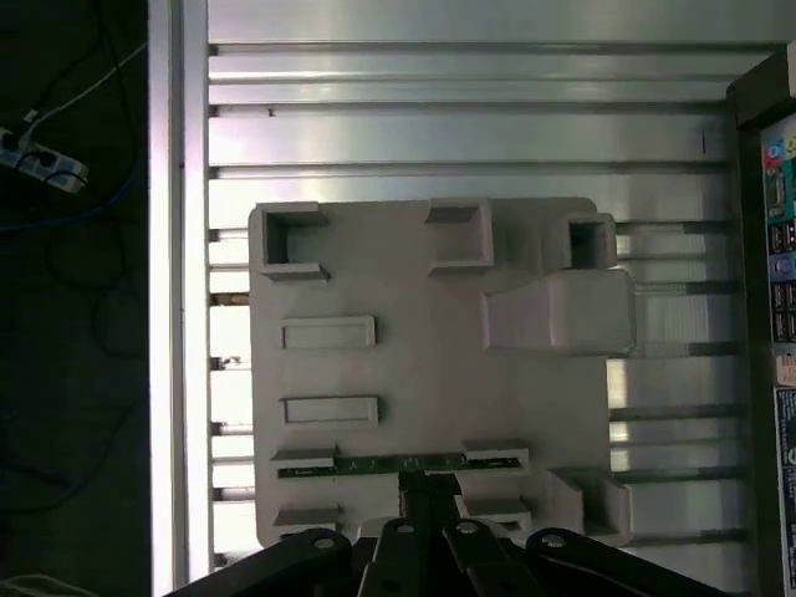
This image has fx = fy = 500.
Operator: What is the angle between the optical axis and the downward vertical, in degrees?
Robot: 4°
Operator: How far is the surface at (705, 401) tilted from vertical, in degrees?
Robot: 90°
